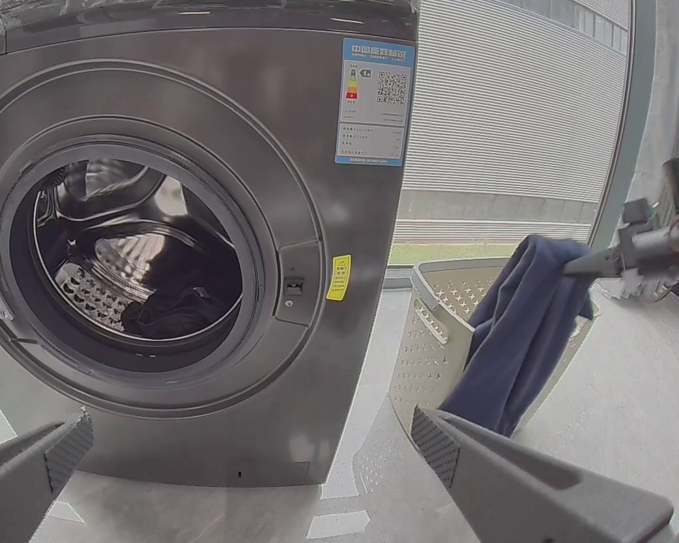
Between point <90, 30> and point <487, 186>, the lens is nearest to point <90, 30>.
Straight-line distance, point <386, 120> to point <90, 30>: 27 centimetres.
Measured point to point, point <459, 287> and point <156, 131> are 71 centimetres apart.
Comparing how far point <459, 287> and point <156, 131> are from the camera, the farther is point <459, 287>.
The additional distance from the camera to point <335, 246>, beyond point <386, 120>, is 5 centimetres.
